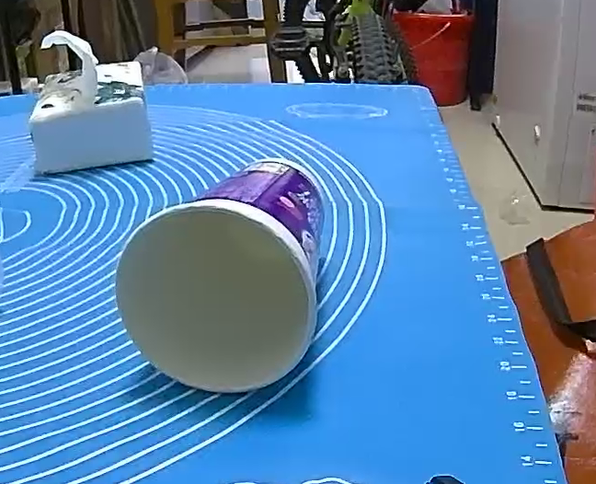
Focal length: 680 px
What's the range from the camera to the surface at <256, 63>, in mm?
~2680 mm
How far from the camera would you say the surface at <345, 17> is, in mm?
~1174 mm
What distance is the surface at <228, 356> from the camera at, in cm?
~27.2 cm
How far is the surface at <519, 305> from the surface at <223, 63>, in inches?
~85.6 in
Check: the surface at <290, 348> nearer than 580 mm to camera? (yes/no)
yes
